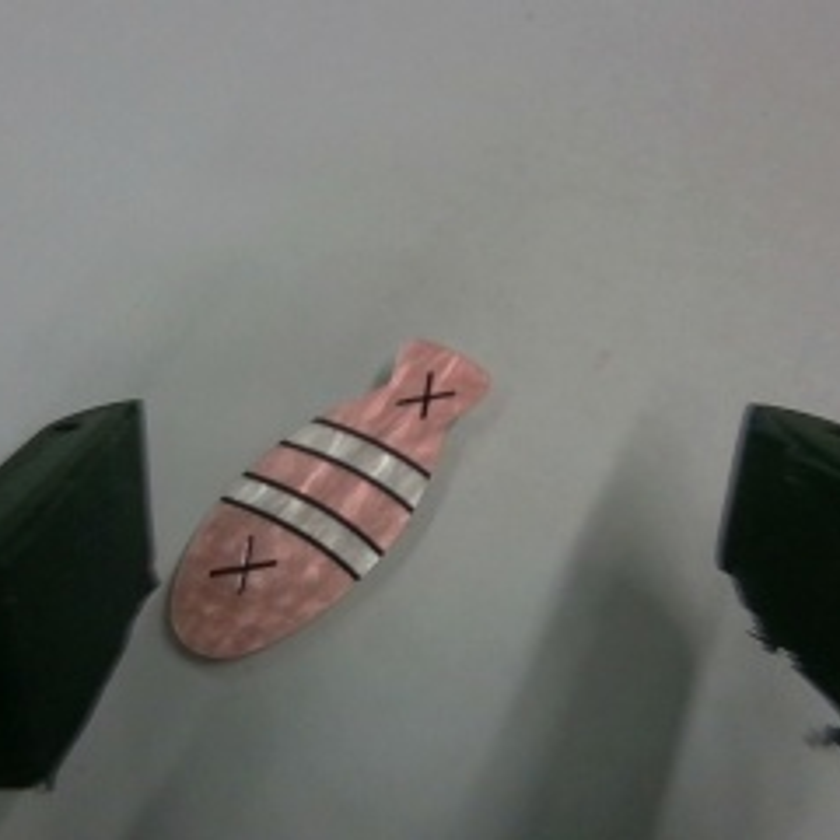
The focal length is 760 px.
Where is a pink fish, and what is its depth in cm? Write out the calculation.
Position in the image: (302, 526)
Endpoints: (185, 644), (467, 361)
Apparent size = √((467 - 185)² + (644 - 361)²) = 400 px
Actual size ≈ 6.2 cm
Depth = focal length · actual size / apparent size = 760 · 6.2 / 400 = 11.8 cm
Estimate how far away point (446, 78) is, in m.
0.16
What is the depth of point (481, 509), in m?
0.12
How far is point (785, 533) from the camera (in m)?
0.08
